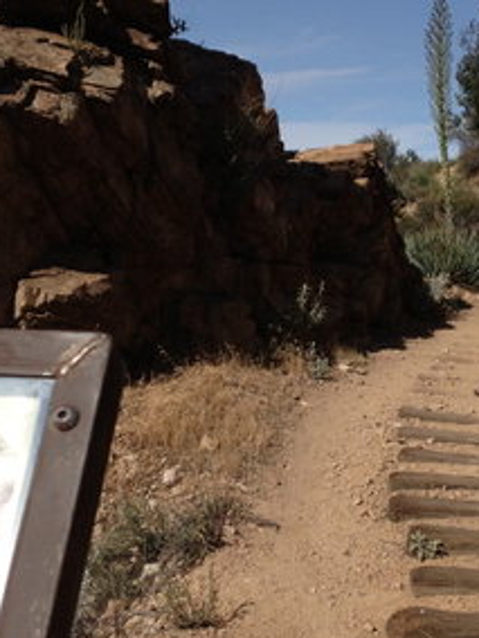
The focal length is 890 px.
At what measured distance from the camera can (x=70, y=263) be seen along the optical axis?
833cm

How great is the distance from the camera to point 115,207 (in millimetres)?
8587

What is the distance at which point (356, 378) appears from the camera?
9.56 metres

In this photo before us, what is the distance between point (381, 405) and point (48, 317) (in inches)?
125

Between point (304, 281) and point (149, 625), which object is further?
point (304, 281)

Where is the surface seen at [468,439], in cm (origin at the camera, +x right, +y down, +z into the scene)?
(189, 99, 719)

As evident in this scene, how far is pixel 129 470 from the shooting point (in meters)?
6.81

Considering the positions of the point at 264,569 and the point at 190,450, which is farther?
the point at 190,450

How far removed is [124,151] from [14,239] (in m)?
1.39

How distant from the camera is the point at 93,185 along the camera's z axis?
331 inches

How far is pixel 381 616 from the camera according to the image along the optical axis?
465 cm

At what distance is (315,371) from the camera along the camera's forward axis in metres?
9.37

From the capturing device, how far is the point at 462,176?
1081 inches

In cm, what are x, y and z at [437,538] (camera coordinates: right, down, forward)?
(120, 133, 532)

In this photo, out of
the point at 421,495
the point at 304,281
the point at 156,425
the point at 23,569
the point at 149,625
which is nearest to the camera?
the point at 23,569

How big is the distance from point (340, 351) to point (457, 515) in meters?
4.75

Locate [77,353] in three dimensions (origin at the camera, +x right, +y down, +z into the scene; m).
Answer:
(-0.33, 0.07, 1.83)

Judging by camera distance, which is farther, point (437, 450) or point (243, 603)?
point (437, 450)

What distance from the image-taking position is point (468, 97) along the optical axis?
28078 mm

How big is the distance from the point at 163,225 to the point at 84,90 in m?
1.54

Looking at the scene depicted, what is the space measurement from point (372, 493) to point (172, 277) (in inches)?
146

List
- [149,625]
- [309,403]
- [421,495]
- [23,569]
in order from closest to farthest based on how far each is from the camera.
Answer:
[23,569]
[149,625]
[421,495]
[309,403]

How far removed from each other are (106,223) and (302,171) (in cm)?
376
